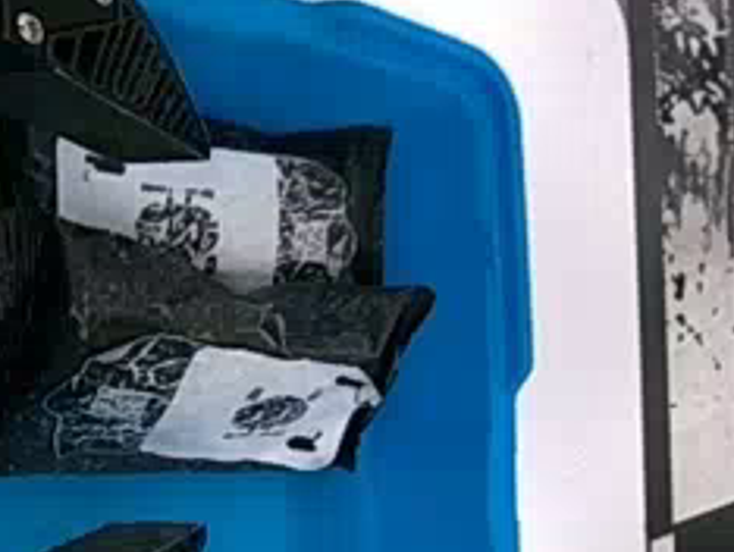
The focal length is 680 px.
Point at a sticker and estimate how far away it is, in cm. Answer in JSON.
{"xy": [246, 211], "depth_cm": 22.4}
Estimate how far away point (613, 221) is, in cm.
40.7
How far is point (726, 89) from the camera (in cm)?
201.5
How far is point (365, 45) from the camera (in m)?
0.22
